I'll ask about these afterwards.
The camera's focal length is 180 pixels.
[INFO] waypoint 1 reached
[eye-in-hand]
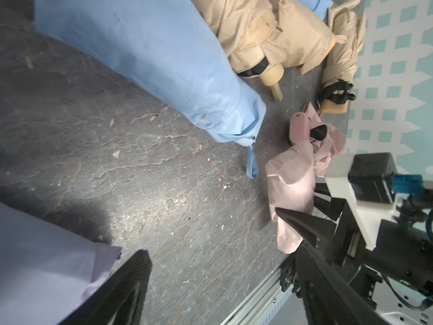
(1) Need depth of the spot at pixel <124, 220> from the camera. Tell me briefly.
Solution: Depth: 16.6 cm.
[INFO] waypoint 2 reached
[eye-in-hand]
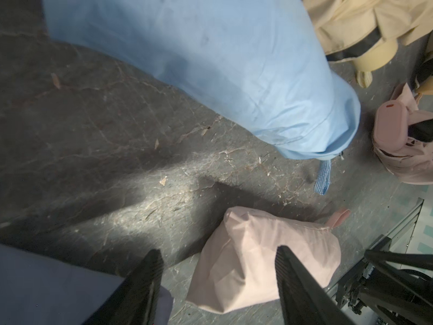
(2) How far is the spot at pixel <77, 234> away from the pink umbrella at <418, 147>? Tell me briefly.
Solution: Approximately 33.1 cm.
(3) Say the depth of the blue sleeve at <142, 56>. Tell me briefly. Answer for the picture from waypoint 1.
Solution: Roughly 11.4 cm.
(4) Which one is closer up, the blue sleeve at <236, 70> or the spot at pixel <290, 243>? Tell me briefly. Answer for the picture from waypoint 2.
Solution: The blue sleeve at <236, 70> is the nearer one.
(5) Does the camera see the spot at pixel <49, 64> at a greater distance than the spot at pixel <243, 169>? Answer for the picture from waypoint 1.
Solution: nope
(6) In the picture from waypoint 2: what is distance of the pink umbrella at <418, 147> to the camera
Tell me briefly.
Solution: That's 20.5 cm.
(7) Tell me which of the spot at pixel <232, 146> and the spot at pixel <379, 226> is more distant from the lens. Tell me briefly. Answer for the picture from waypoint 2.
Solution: The spot at pixel <379, 226> is the more distant one.
